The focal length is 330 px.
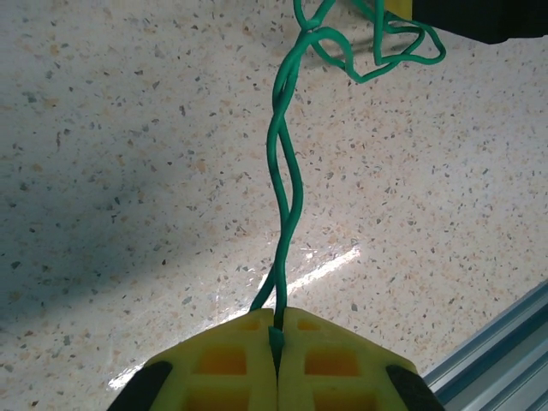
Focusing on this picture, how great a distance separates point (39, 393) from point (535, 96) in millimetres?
322

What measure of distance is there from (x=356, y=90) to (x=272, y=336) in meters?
0.139

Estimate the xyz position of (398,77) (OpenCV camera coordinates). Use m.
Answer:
(0.068, -0.070, 0.181)

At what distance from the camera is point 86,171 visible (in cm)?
12.9

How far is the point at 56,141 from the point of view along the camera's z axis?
12.4cm

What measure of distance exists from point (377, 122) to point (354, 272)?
3.19 inches

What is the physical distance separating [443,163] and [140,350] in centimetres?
18.8

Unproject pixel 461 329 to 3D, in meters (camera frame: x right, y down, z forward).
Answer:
(0.121, 0.080, 0.213)

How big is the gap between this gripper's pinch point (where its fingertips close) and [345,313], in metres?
0.095

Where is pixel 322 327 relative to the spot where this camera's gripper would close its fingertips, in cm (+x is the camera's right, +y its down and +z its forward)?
(1.0, -0.6, -1.5)

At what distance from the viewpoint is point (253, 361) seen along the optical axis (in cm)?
6.5

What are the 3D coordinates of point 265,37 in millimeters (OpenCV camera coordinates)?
(-4, -77, 152)

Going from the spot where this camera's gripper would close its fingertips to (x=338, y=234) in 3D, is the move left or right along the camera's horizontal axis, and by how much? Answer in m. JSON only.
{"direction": "right", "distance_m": 0.032}

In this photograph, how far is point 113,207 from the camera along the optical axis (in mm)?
133

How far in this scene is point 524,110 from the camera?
0.222 m

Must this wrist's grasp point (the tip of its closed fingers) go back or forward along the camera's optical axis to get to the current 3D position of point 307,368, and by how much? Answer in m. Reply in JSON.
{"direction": "back", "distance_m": 0.024}

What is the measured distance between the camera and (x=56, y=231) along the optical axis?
0.414 ft

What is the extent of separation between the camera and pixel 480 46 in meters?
0.203

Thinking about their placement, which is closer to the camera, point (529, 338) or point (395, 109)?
point (395, 109)

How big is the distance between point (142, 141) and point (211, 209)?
0.040 metres

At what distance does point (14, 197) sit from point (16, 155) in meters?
0.015

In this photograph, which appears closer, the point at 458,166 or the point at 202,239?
the point at 202,239

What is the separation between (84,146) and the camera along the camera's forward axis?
128 mm

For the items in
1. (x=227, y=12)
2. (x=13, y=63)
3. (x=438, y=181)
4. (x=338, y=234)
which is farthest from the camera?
(x=438, y=181)

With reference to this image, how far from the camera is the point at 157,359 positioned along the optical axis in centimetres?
6.5

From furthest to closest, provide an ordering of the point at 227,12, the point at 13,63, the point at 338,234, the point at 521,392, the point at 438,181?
the point at 521,392
the point at 438,181
the point at 338,234
the point at 227,12
the point at 13,63

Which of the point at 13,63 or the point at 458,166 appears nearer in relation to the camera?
the point at 13,63
